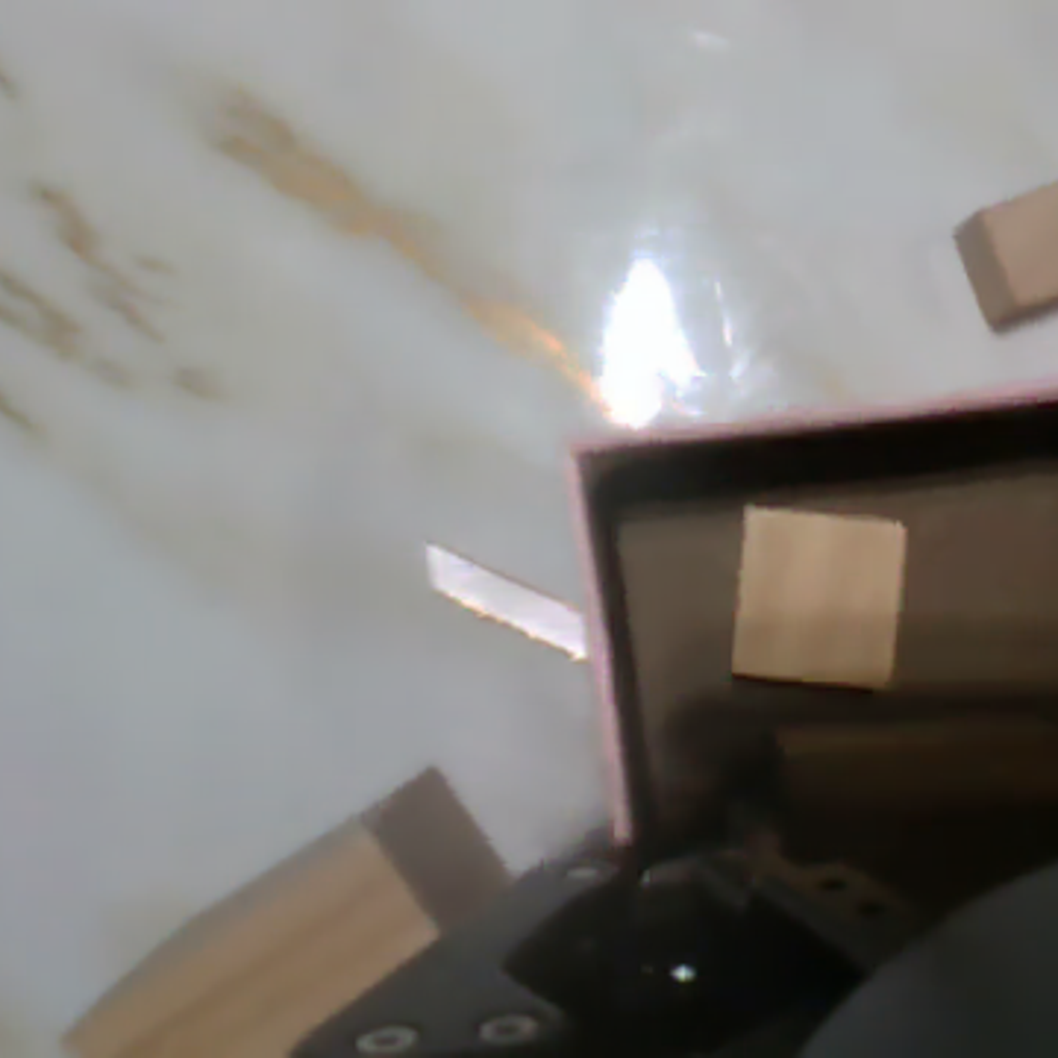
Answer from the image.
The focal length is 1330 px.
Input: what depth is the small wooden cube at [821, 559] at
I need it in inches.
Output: 9.1 in
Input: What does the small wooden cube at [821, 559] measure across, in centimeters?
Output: 2.9 cm
